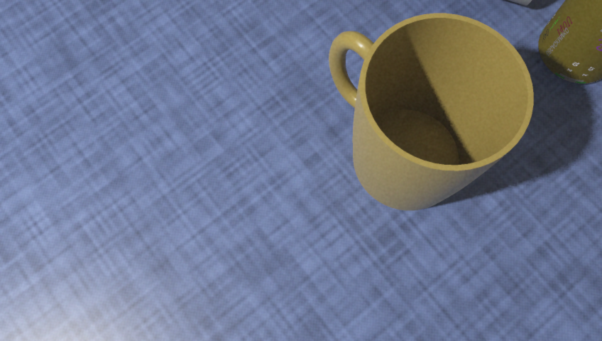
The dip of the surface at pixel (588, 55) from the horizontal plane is 90 deg.
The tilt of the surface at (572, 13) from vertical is 0 deg.
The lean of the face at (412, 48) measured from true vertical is 2 deg.
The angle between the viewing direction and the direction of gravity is 18 deg.
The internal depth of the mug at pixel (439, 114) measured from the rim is 10 cm.
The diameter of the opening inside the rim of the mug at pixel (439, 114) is 8 cm.
